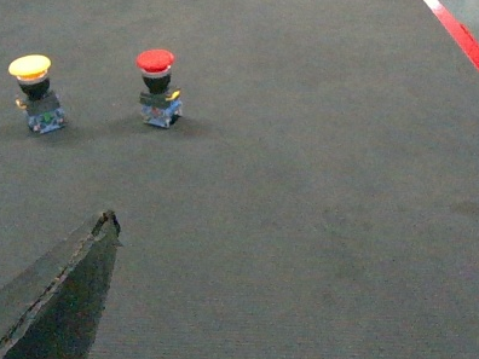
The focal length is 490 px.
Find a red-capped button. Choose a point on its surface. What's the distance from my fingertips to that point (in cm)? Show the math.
Where the fingertips would meet: pixel (309, 228), depth ~ 10.1 cm
Red-capped button: pixel (156, 61), depth ~ 49.8 cm
Forward = object depth - fingertip depth = 49.8 - 10.1 = 39.7 cm
Right of the fingertips ~ -12.1 cm
Down from the fingertips ~ -8.2 cm
Total distance = sqrt(forward**2 + right**2 + down**2) = sqrt(39.7**2 + (-12.1)**2 + (-8.2)**2) = 42.3 cm
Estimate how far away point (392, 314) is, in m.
0.335
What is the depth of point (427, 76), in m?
0.665
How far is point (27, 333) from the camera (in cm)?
6.8
